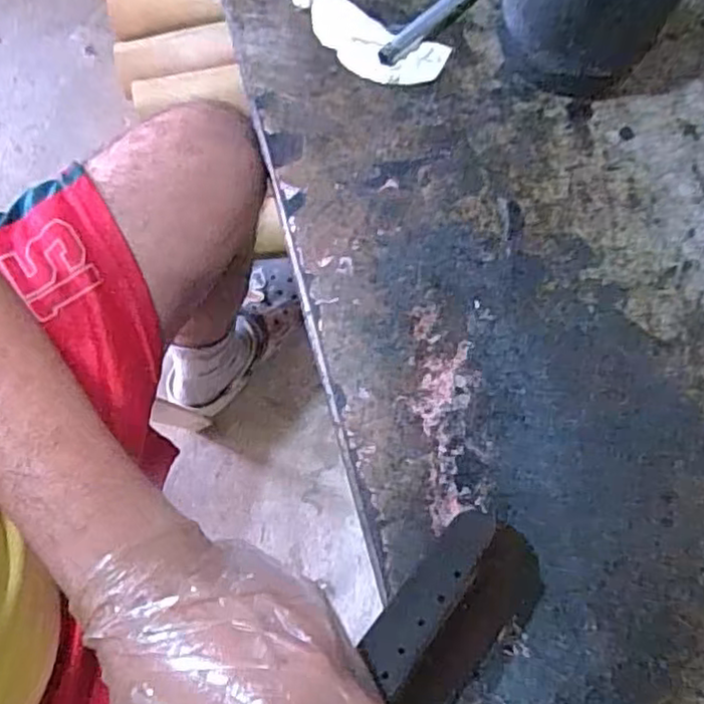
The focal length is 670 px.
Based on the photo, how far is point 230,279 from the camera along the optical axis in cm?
74.0

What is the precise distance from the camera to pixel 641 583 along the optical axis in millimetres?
423

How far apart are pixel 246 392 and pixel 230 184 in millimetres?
501

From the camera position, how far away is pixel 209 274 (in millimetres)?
557

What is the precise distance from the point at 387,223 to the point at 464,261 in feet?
0.19

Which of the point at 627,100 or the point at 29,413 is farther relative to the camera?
the point at 627,100

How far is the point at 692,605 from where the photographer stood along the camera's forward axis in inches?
16.63

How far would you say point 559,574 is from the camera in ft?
1.39

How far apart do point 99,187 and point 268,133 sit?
0.429 ft

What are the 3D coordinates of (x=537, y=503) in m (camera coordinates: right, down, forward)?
(0.116, 0.099, 0.433)

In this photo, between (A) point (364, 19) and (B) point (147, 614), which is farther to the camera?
(A) point (364, 19)

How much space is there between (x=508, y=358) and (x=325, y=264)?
0.14m

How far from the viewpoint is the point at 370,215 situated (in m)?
0.48

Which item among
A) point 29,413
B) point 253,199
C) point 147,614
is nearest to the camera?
point 147,614

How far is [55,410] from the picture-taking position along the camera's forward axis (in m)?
0.28

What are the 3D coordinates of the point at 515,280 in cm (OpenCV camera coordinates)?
(10.8, -4.5, 47.6)

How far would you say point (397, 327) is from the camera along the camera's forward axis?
0.46 m

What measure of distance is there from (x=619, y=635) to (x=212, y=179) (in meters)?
0.42

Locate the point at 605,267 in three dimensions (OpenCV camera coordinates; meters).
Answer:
(0.169, -0.054, 0.485)

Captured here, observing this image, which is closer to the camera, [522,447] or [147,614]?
[147,614]

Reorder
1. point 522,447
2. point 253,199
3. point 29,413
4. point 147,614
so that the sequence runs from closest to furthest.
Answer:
point 147,614, point 29,413, point 522,447, point 253,199

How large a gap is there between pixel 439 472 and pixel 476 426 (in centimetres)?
4.0

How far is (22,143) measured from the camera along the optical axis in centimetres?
110.1
